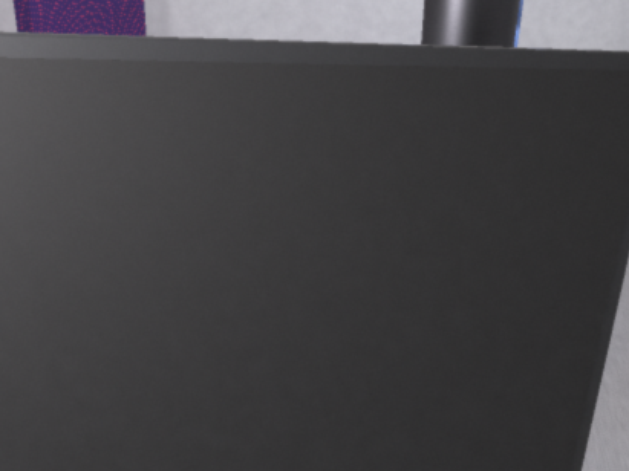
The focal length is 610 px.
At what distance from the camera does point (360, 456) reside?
35.8 cm

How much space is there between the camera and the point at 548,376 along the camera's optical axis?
0.36 metres

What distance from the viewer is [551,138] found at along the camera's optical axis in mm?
300

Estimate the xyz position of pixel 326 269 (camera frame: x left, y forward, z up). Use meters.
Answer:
(-0.006, 0.305, -0.017)

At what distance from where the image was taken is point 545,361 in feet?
1.18

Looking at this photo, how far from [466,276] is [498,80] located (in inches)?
4.14

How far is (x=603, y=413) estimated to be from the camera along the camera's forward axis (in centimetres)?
164.9

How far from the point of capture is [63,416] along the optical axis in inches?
12.20

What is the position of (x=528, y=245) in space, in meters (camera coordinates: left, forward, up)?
(-0.117, 0.323, -0.006)

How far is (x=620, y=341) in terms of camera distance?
1974mm

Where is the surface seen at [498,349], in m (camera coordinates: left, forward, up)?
(-0.106, 0.348, -0.066)

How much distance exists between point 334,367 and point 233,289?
0.240 feet

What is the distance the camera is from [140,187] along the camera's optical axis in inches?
10.69

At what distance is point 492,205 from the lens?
0.31m
